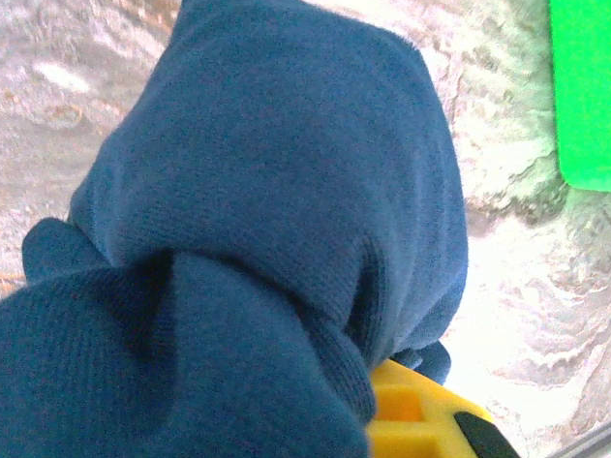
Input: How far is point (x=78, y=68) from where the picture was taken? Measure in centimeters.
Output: Around 26.0 centimeters
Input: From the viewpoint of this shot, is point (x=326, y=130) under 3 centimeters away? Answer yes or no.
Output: No
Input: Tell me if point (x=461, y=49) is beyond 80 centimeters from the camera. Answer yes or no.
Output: No
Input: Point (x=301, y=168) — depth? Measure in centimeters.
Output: Around 6.5 centimeters
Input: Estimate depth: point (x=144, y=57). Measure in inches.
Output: Around 10.9 inches
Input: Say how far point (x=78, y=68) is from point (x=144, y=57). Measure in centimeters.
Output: Around 4.4 centimeters
